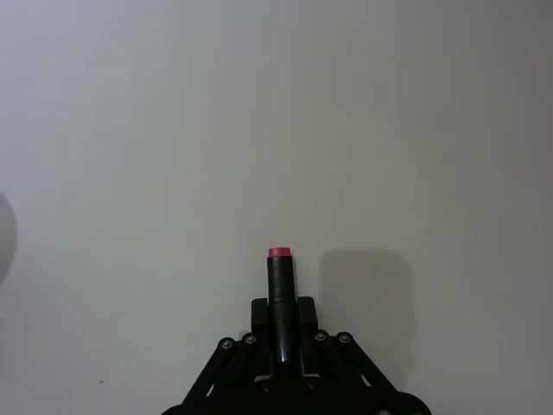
Prompt: Identify whichever of the red-tipped pen at (281, 277) and the spot at (67, 213) lies farther from the camera.
Response: As for the red-tipped pen at (281, 277) and the spot at (67, 213), the farther away is the spot at (67, 213).

Prompt: what is distance between the spot at (279, 23) and the red-tipped pen at (281, 277)
Response: The vector from the spot at (279, 23) to the red-tipped pen at (281, 277) has a length of 18.1 centimeters.

Prompt: What is the depth value of the spot at (240, 64)?
Response: From the viewpoint of this photo, the spot at (240, 64) is 22.7 centimeters away.

Prompt: Give the 3D distance separating the spot at (240, 64) and the spot at (265, 129).
Response: The direct distance between the spot at (240, 64) and the spot at (265, 129) works out to 5.1 centimeters.

Prompt: Measure the spot at (271, 341) to the spot at (442, 193), straight line.
Response: The real-world distance between the spot at (271, 341) and the spot at (442, 193) is approximately 13.9 centimeters.

